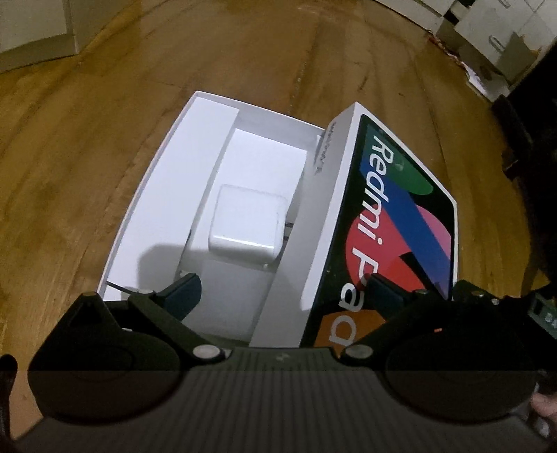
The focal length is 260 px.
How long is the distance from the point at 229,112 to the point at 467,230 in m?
0.358

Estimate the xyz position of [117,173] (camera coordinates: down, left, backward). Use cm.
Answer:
(-4.2, 15.3, -20.5)

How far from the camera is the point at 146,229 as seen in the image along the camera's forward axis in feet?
0.542

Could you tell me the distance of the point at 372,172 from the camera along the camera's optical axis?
0.185 m

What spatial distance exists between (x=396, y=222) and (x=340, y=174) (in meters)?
0.060

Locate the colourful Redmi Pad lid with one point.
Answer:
[393,216]

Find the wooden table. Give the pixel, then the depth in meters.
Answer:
(104, 104), 0.229 meters

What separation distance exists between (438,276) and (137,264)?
9.57 inches

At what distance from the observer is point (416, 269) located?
18.2 centimetres

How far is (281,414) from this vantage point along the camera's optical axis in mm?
40

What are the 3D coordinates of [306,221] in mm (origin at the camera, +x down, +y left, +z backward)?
(2, -16, -167)

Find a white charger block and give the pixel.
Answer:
(247, 223)

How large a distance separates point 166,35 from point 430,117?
493mm

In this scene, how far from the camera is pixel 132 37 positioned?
0.290 m

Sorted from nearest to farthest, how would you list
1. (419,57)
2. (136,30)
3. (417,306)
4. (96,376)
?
(96,376) < (417,306) < (136,30) < (419,57)

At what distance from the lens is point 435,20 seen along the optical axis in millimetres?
763

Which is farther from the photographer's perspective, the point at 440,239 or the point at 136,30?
the point at 136,30

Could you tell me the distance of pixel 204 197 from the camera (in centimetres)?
21.1

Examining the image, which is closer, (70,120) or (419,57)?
(70,120)

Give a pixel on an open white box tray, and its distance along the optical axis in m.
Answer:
[167, 188], 0.182 m

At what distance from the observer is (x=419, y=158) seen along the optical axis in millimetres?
341
